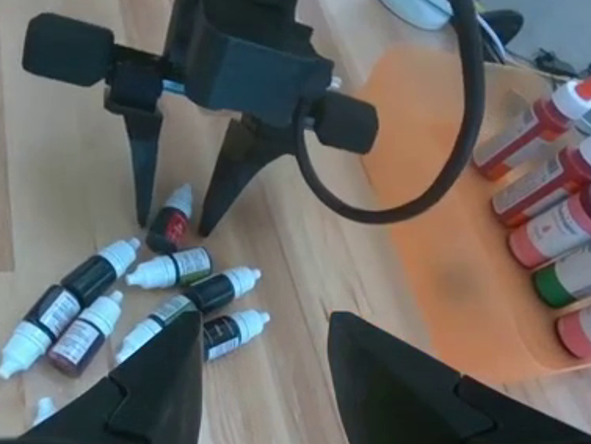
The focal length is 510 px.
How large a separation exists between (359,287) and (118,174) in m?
0.17

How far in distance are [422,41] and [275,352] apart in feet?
1.36

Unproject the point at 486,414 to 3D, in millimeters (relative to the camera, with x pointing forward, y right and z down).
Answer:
(66, 23, 24)

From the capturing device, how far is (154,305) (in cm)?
27.2

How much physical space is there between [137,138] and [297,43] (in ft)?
0.34

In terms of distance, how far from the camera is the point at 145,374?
7.2 cm

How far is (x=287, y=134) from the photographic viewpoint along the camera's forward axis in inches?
11.58

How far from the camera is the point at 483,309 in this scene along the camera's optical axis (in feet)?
1.06

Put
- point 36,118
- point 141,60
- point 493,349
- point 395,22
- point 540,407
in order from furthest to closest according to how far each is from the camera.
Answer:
point 395,22, point 540,407, point 493,349, point 36,118, point 141,60

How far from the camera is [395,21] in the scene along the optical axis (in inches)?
22.53

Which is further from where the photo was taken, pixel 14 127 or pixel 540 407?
pixel 540 407

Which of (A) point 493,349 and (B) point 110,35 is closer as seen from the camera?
(B) point 110,35

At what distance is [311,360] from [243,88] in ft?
0.54

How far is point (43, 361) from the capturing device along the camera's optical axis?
22.8 centimetres

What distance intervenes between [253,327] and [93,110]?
174 mm

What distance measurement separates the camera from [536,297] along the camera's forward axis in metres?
0.44

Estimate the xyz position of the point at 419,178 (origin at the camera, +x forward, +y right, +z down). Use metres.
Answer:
(0.370, 0.083, -0.030)

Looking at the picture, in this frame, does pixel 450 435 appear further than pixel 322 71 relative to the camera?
No

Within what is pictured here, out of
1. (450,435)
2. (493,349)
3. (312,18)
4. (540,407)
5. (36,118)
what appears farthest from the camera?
(312,18)

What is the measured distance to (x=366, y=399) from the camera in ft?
0.28

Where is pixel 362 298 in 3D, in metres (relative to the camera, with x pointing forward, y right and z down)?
(0.349, 0.043, 0.052)

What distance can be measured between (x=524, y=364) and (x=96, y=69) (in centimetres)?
28.4

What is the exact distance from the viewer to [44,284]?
247mm
